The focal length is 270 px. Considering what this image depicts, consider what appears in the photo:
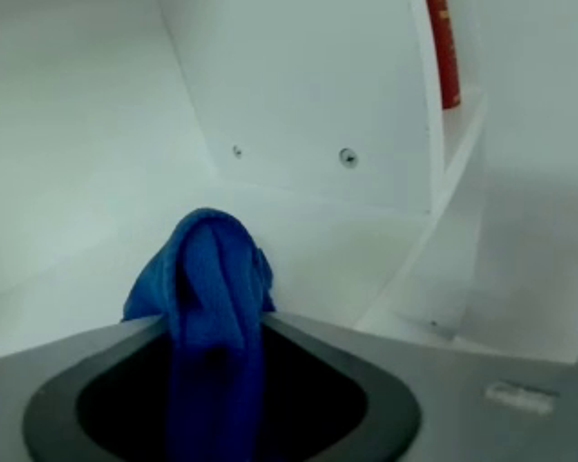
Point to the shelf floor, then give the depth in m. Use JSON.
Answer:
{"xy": [78, 307], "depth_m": 0.167}

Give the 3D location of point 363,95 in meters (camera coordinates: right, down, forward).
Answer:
(0.051, -0.084, 0.165)

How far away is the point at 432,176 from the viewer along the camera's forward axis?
168mm

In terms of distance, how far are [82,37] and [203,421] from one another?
1.039ft

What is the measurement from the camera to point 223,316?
3.92 inches

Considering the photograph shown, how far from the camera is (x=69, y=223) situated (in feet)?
0.705

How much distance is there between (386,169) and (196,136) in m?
0.217

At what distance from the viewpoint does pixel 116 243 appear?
234 mm

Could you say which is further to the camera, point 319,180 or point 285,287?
point 319,180

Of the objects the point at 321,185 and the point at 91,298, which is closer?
the point at 91,298

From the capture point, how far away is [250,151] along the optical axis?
0.264m

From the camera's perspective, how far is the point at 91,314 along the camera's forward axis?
161 mm

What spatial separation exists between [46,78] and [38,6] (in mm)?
75

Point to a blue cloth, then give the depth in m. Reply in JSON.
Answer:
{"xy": [214, 348], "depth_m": 0.099}

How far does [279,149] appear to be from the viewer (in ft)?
0.781

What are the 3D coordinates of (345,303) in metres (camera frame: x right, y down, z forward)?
(0.030, 0.038, 0.150)

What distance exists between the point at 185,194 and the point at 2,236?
0.668 feet

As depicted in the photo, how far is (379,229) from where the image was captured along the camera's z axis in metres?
0.191

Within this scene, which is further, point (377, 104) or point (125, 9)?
point (125, 9)
